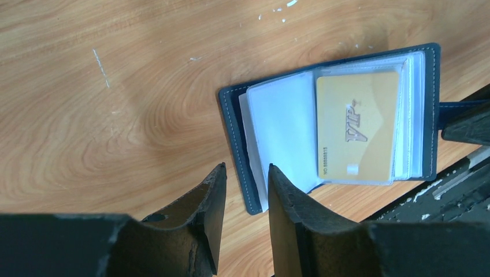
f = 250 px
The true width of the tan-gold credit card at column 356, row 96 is 5 centimetres.
